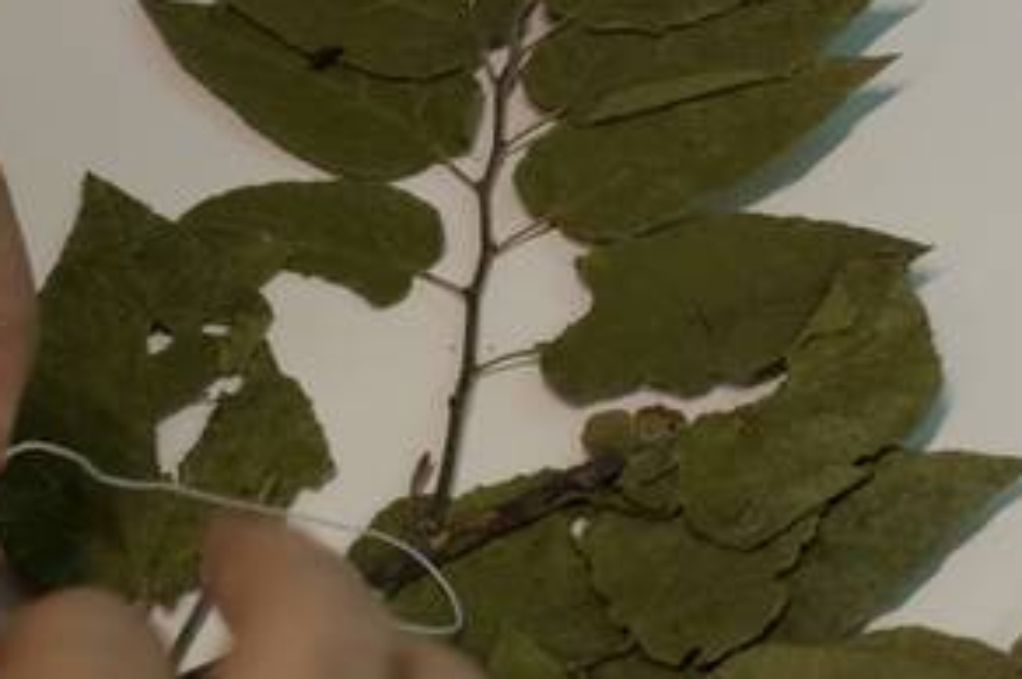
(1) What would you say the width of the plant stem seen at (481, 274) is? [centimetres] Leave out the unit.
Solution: 0.3
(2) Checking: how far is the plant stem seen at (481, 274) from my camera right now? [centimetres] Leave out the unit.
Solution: 68.7
